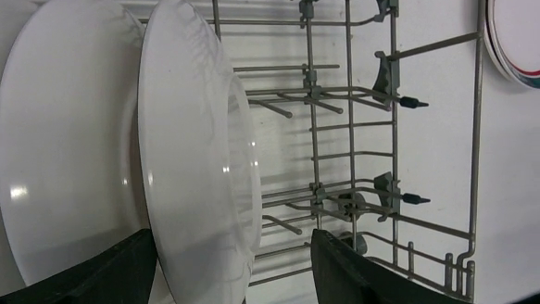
| the rack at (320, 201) horizontal offset from tool tip | right by 3 inches |
| distance camera to the rack | 14 inches |
| range to the round white plate at (69, 171) from gripper tips | 3 inches |
